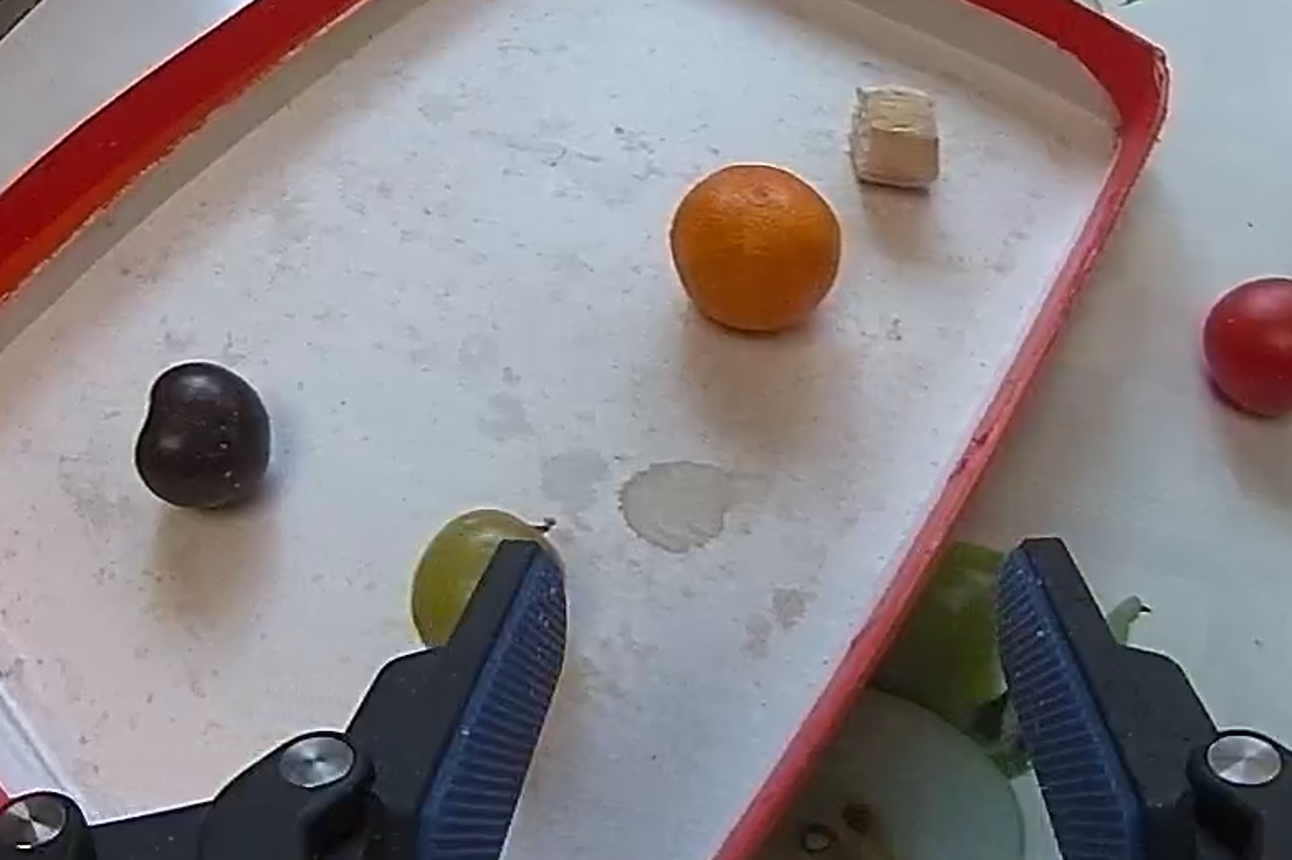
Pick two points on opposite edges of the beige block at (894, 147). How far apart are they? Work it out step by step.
Real size ≈ 2.5 cm
Opposite edges: (891, 188), (899, 84)
Apparent size = √((899 − 891)² + (188 − 84)²) = 104 px
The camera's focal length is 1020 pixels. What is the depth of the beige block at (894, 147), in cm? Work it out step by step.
Distance = focal length × real size ÷ apparent size = 1020 × 2.5 ÷ 104 = 24.5 cm
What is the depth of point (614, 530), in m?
0.19
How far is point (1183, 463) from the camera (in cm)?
21.3
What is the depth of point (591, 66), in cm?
26.7
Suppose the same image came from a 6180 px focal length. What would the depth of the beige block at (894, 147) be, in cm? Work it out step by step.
Distance = focal length × real size ÷ apparent size = 6180 × 2.5 ÷ 104 = 148.6 cm
